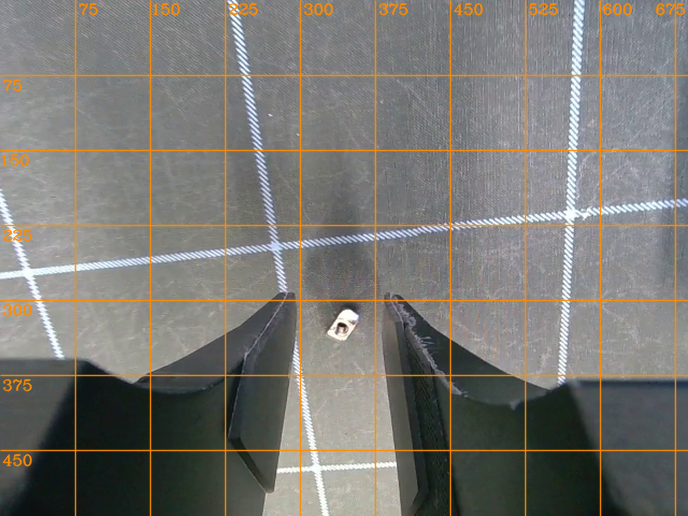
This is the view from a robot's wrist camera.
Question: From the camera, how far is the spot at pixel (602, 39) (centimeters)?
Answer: 13.2 centimeters

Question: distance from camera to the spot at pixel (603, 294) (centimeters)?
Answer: 15.9 centimeters

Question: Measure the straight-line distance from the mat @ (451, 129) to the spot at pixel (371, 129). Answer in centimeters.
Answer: 2.8 centimeters

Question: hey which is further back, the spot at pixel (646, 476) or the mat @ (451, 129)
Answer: the mat @ (451, 129)

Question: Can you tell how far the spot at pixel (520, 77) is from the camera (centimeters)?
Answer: 13.7 centimeters

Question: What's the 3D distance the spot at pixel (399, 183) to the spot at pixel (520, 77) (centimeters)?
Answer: 5.2 centimeters

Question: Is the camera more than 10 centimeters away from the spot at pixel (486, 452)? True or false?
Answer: false

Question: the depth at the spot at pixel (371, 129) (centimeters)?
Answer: 14.5 centimeters

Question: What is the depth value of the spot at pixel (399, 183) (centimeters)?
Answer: 15.0 centimeters

